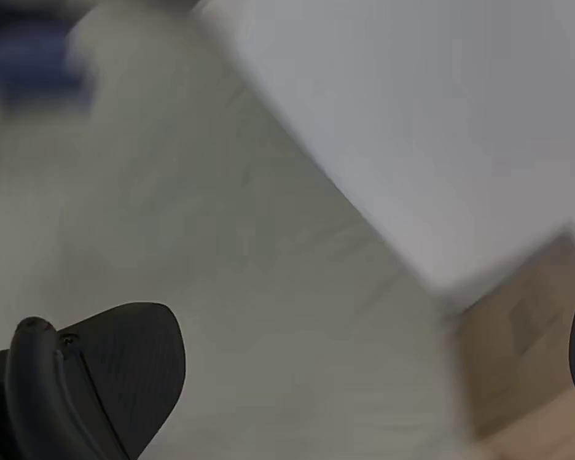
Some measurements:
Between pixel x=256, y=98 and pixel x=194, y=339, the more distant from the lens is pixel x=256, y=98.
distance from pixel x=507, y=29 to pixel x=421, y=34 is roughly 27.6 cm
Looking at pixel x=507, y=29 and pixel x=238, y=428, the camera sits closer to pixel x=238, y=428.
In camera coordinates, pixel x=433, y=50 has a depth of 89.3 cm.
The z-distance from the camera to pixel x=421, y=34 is 89.1 cm.
